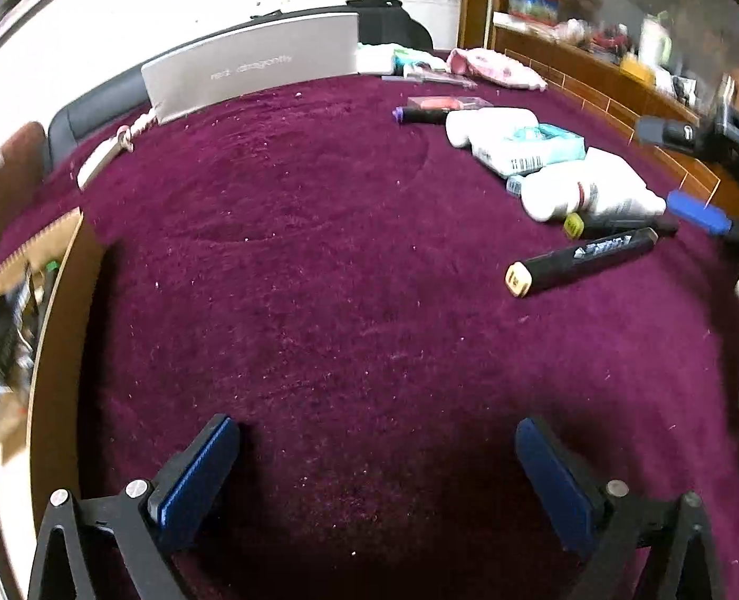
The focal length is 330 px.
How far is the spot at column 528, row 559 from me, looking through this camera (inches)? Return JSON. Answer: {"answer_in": 2.9}
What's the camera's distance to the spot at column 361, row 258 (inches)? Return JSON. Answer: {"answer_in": 6.1}
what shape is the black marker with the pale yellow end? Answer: It's a long, straight stick shape with a blunt end.
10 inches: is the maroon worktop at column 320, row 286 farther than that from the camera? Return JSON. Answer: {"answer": false}
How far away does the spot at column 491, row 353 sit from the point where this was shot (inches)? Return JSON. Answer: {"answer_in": 4.8}
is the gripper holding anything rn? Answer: No, nothing between the fingers.
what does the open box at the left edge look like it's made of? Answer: It looks like brown cardboard.
